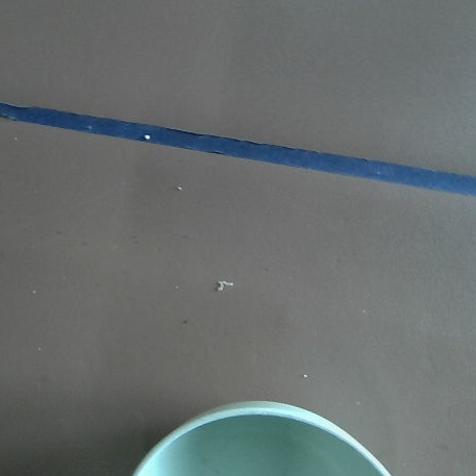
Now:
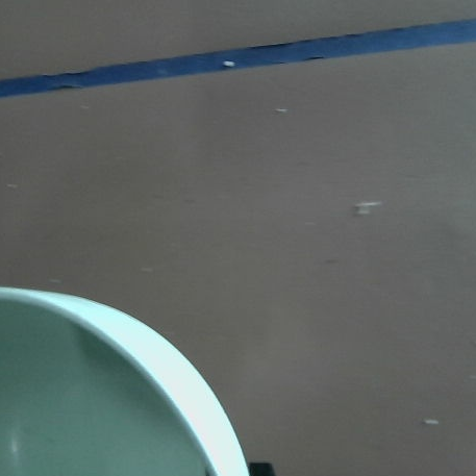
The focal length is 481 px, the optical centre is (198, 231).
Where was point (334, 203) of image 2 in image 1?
[204, 277]
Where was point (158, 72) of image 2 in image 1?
[86, 126]
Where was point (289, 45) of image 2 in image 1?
[198, 135]
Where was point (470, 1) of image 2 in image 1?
[347, 141]
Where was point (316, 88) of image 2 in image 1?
[212, 177]
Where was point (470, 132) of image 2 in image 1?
[321, 248]
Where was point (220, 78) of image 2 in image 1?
[136, 147]
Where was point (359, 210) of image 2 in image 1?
[219, 287]
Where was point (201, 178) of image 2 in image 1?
[101, 228]
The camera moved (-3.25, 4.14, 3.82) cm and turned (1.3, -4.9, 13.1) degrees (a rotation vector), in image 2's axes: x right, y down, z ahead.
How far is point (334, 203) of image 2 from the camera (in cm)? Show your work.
In image 1: (204, 277)
Lens distortion: small
Corrected for the turn = (204, 277) rotated by (-1.3, 4.9, -13.1) degrees = (257, 281)
Parallax in y = 281 - 203 = 78 px
Pixels from centre = 281 - 231 = 50 px
Depth = (focal length * move down - pixels from centre * move ahead) / parallax = (481 * 4.14 - 50 * 3.82) / 78 = (1991.34 - 191) / 78 = 1800.34 / 78 = 23.1 cm
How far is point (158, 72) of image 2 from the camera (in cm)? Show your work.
In image 1: (86, 126)
Lens distortion: small
Corrected for the turn = (86, 126) rotated by (-1.3, 4.9, -13.1) degrees = (110, 162)
Parallax in y = 162 - 72 = 90 px
Pixels from centre = 162 - 231 = -69 px
Depth = (focal length * move down - pixels from centre * move ahead) / parallax = (481 * 4.14 - (-69) * 3.82) / 90 = (1991.34 - (-263.58)) / 90 = 2254.92 / 90 = 25.1 cm
